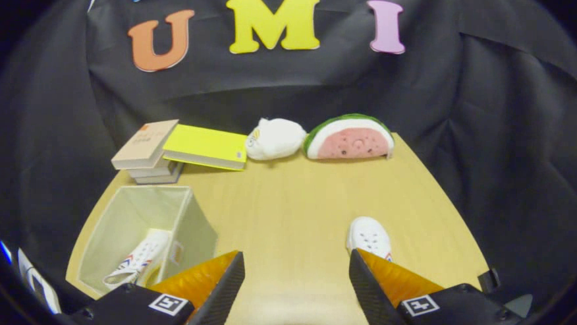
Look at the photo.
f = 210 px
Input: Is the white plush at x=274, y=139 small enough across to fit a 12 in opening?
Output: yep
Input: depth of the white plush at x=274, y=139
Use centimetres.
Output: 63.1 cm
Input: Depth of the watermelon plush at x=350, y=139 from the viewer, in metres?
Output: 0.628 m
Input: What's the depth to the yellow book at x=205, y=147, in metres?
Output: 0.603 m
